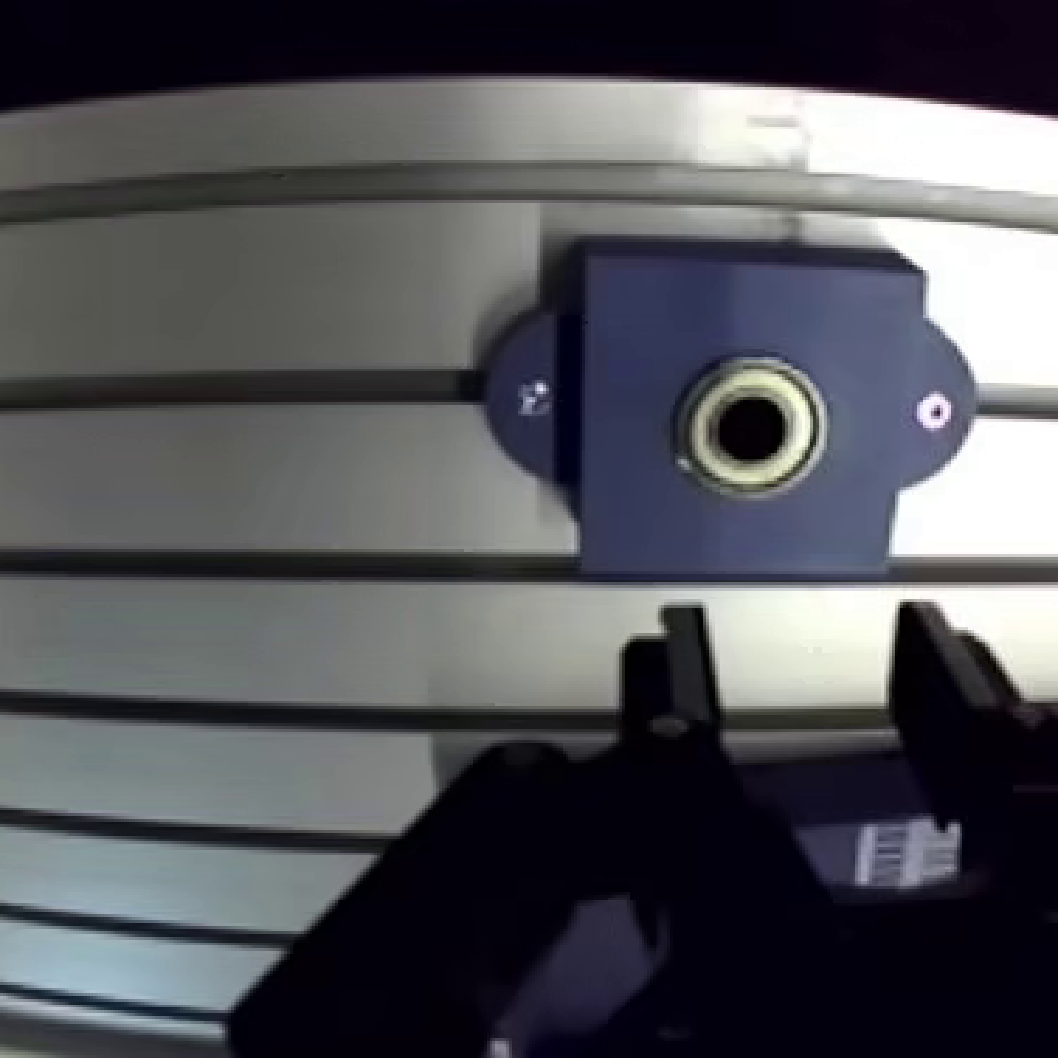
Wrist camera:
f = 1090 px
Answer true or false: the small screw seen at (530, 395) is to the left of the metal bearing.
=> True
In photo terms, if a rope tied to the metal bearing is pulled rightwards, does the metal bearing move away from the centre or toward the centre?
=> Away from the centre
